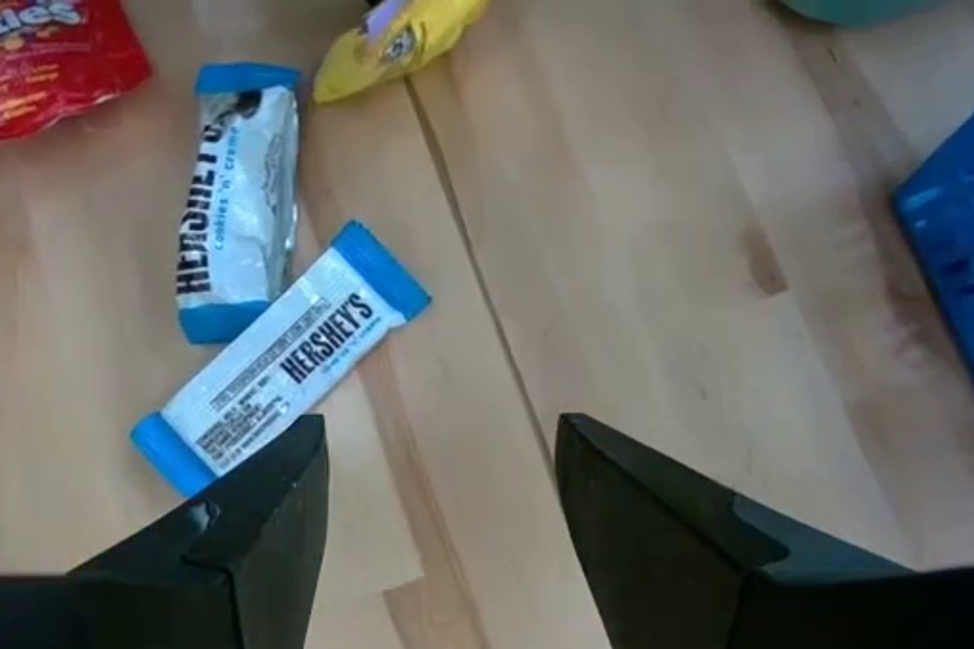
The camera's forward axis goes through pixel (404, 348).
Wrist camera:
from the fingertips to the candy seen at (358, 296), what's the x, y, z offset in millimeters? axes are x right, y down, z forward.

(-23, -32, 73)

